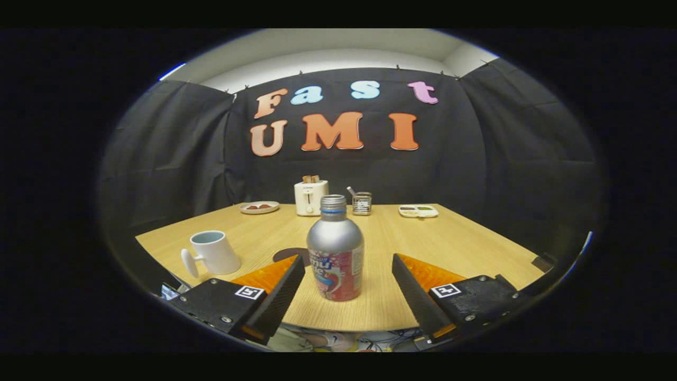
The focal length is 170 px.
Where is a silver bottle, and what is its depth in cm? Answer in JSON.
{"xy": [335, 248], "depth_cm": 18.0}
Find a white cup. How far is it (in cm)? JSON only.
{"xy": [212, 253], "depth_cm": 21.6}
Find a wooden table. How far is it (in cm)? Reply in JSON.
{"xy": [449, 243], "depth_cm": 36.0}
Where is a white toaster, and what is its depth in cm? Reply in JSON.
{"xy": [310, 197], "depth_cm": 70.2}
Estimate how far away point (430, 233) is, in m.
0.454
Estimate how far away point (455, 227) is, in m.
0.467
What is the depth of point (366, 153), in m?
0.925
